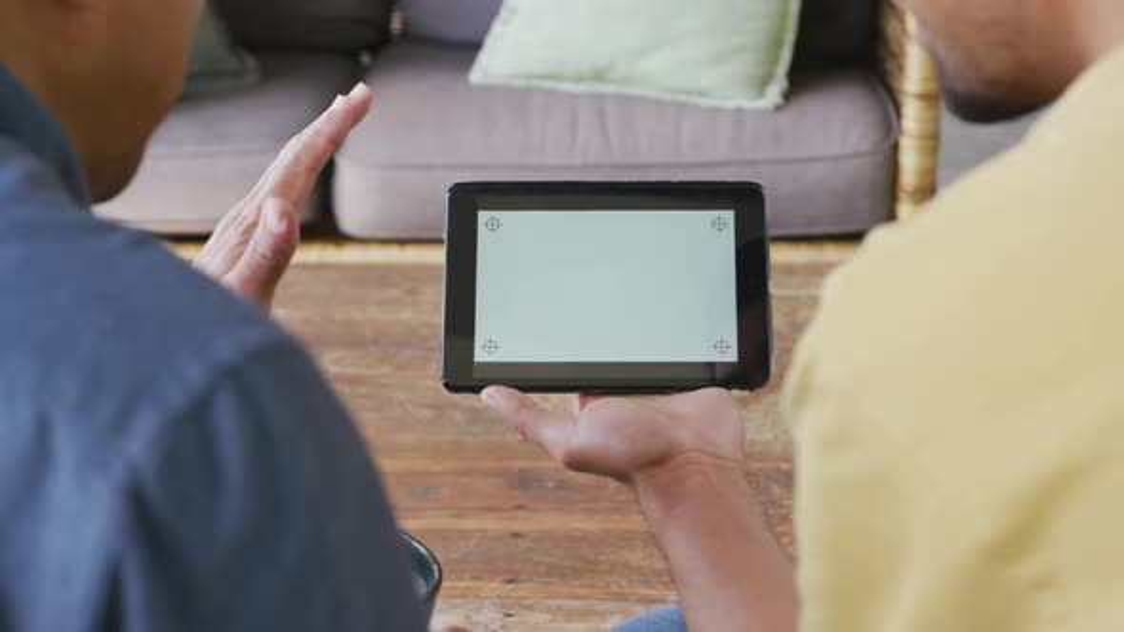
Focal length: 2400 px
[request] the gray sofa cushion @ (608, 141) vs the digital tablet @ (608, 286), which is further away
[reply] The gray sofa cushion.
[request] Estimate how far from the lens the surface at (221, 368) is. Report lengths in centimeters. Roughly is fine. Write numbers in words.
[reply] Ninety-three centimetres.
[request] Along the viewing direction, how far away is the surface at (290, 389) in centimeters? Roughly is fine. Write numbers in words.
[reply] Ninety-four centimetres.
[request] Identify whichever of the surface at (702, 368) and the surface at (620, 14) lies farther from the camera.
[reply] The surface at (620, 14).
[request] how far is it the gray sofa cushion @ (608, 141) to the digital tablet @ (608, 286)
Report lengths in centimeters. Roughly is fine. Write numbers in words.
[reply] Ninety-five centimetres.
